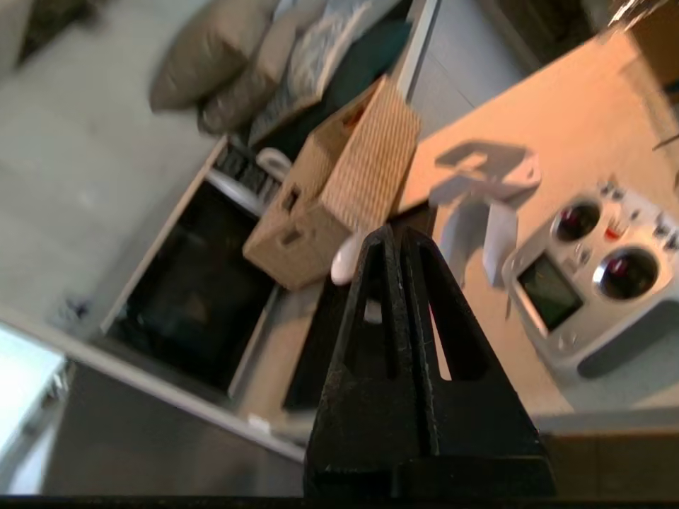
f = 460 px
Of the surface at (334, 244) and the surface at (262, 214), which lies nearer to the camera?
=> The surface at (334, 244).
Of the surface at (506, 252) and the surface at (337, 137), which lies nearer to the camera?
=> The surface at (506, 252).
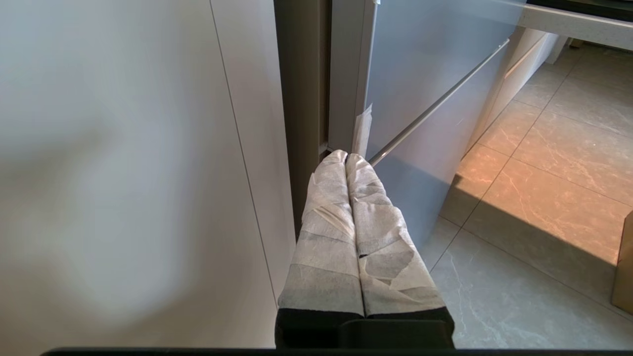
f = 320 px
Of the surface at (610, 296) and the white cabinet wall at (124, 173), which lies nearer to the camera?
=> The white cabinet wall at (124, 173).
Of the surface at (102, 211) and the surface at (591, 263), which lies nearer to the camera?
=> The surface at (102, 211).
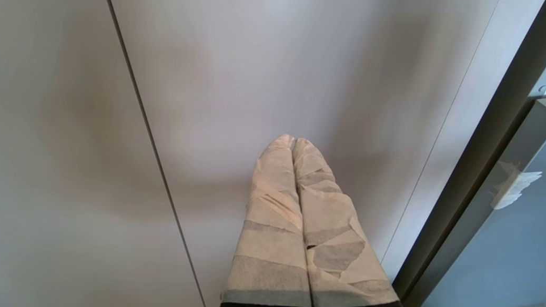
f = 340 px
Of the surface at (347, 24) and the surface at (511, 90), which lies nearer to the camera?
=> The surface at (347, 24).
Of the cabinet door at (57, 159) and the surface at (61, 49), which lies nearer to the camera?
=> The surface at (61, 49).
